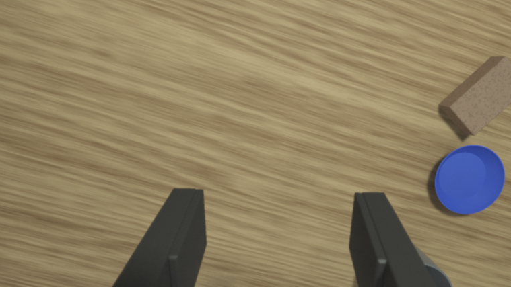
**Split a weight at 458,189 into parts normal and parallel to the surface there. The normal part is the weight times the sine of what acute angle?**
around 90 deg

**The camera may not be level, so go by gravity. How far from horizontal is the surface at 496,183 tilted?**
around 55 deg

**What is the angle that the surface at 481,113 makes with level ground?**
around 0 deg

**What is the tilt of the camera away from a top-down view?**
around 12 deg

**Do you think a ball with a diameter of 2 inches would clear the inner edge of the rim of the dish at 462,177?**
yes

